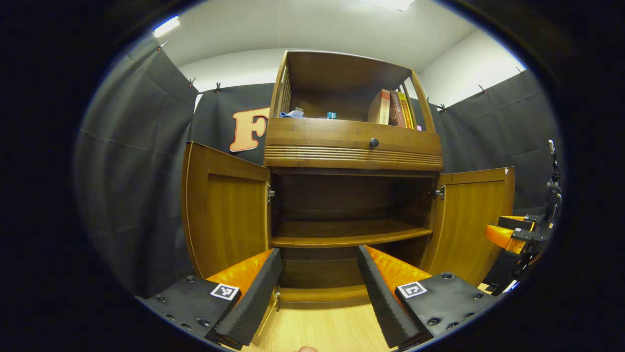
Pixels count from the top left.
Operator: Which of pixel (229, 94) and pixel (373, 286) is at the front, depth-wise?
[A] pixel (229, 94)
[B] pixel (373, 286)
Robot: [B] pixel (373, 286)
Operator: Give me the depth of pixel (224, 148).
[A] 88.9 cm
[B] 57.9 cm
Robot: [A] 88.9 cm
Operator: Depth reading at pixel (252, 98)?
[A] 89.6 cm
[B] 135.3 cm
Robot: [A] 89.6 cm
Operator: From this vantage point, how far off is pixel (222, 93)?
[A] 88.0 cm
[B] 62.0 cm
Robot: [A] 88.0 cm
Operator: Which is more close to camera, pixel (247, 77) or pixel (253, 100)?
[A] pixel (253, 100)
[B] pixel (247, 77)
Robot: [A] pixel (253, 100)
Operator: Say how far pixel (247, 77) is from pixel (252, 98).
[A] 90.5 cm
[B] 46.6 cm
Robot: [B] 46.6 cm
